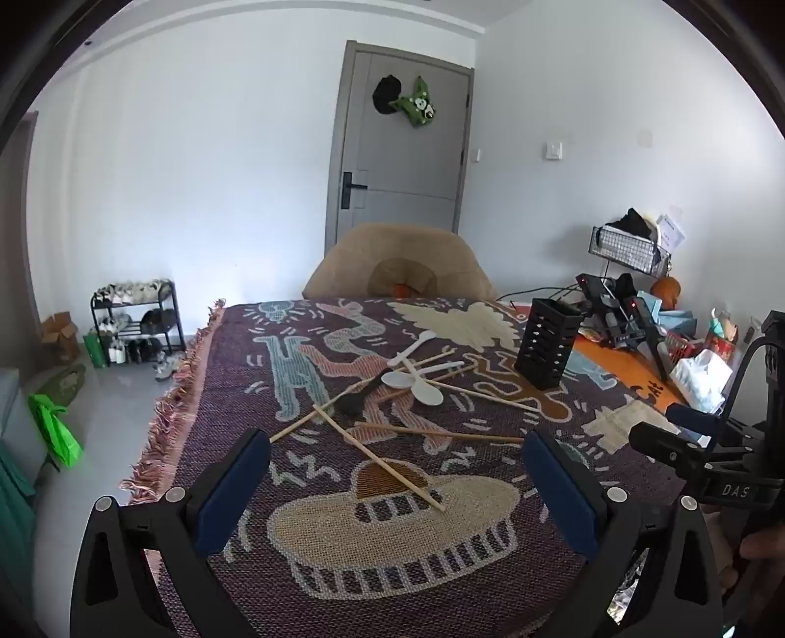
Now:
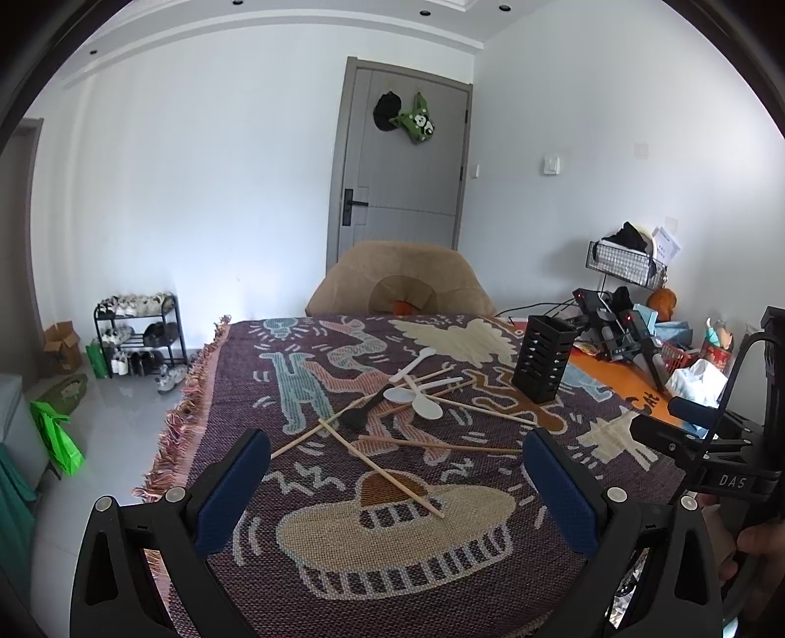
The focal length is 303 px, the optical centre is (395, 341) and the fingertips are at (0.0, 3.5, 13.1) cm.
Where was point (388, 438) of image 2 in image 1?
[386, 424]
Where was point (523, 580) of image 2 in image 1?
[527, 578]
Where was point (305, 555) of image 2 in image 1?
[297, 551]
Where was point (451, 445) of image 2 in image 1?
[452, 433]
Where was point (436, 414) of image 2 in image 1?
[437, 400]
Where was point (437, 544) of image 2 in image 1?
[437, 540]
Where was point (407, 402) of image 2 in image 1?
[406, 387]
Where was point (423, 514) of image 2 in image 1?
[423, 507]
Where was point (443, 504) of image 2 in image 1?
[444, 496]
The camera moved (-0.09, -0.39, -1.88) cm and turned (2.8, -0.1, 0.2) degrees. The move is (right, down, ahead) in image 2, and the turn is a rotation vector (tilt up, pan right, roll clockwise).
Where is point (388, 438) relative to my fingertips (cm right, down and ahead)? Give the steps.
In image 1: (386, 424)
Lens distortion: small
With the camera's turn undone = (386, 424) rotated by (-2.8, 0.1, -0.2) degrees = (387, 440)
Disparity in y = 440 − 438 = 2 px, too small to triangulate
Depth ≈ 33.3 cm
Right of the camera ≈ -0.8 cm
Down from the camera ≈ 11.0 cm
From the fingertips = (right, down, depth) − fingertips = (-0.8, 11.0, 33.3) − (0.0, 3.5, 13.1) = (-0.8, 7.5, 20.2) cm
Would the fingertips close on that exact spot? no
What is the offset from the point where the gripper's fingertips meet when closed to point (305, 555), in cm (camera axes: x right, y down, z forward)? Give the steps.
In image 1: (297, 551)
Lens distortion: too large to triangulate
Depth ≈ 19.3 cm
Right of the camera ≈ -7.3 cm
Down from the camera ≈ 17.4 cm
From the fingertips = (right, down, depth) − fingertips = (-7.3, 17.4, 19.3) − (0.0, 3.5, 13.1) = (-7.3, 13.9, 6.2) cm
Would the fingertips close on that exact spot? no
